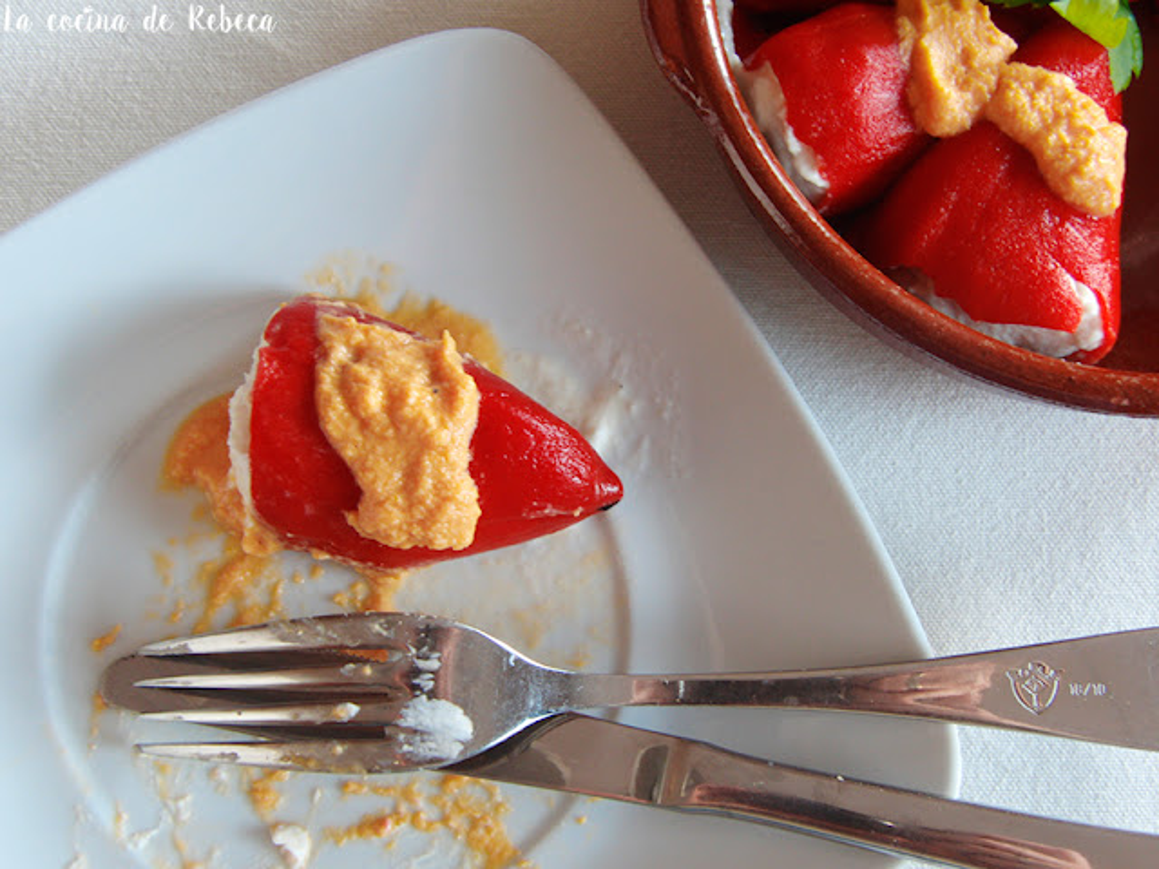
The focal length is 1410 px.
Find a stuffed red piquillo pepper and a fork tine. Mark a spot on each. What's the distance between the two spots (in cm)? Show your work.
Stuffed red piquillo pepper: at (325, 486), depth ≈ 23.1 cm
Fork tine: at (297, 634), depth ≈ 24.1 cm
Difference in the image plane ≈ 2.6 cm
Depth difference = 24.1 − 23.1 = 1.0 cm
Straight-line distance = √(difference in the image plane² + depth difference²) = √(2.6² + 1.0²) = 2.8 cm
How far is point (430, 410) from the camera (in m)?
0.229
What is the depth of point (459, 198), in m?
0.247
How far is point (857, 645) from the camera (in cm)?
24.4
